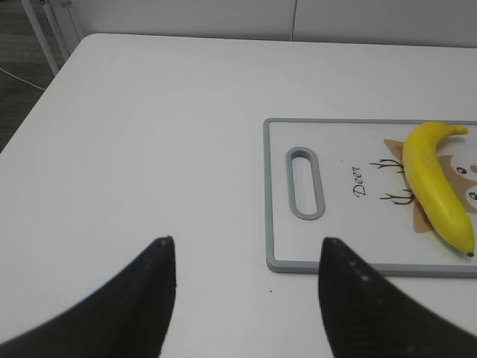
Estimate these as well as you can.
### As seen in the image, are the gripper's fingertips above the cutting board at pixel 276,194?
No.

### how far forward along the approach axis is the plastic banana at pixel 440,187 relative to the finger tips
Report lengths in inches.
10.3 inches in the pointing direction.

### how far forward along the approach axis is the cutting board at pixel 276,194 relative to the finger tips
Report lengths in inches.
11.6 inches in the pointing direction.

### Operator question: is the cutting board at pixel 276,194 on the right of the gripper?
Yes.

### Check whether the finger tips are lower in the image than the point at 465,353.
No.

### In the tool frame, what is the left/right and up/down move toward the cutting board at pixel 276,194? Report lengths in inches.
To center the cutting board at pixel 276,194 on the tool axis, the gripper moves 1.5 inches to the right and 4.3 inches down.

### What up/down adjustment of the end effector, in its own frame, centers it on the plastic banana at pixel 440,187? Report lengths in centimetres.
The TCP, moving up or down in the gripper frame to center on the plastic banana at pixel 440,187, needs to go 8.6 centimetres down.

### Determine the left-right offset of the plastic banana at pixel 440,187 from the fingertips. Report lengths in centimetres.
20.9 centimetres to the right to line up with the plastic banana at pixel 440,187.

